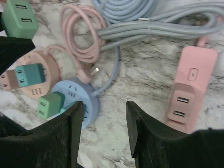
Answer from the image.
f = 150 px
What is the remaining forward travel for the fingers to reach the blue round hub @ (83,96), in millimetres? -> Estimated 89 mm.
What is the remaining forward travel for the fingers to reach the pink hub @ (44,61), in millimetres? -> Estimated 158 mm.
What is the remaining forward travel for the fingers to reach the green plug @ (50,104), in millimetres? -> Estimated 67 mm.
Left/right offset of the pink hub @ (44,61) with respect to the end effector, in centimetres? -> 13.0 cm to the left.
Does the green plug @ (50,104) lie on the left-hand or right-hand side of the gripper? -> I'd say left.
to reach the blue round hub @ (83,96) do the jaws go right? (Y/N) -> N.
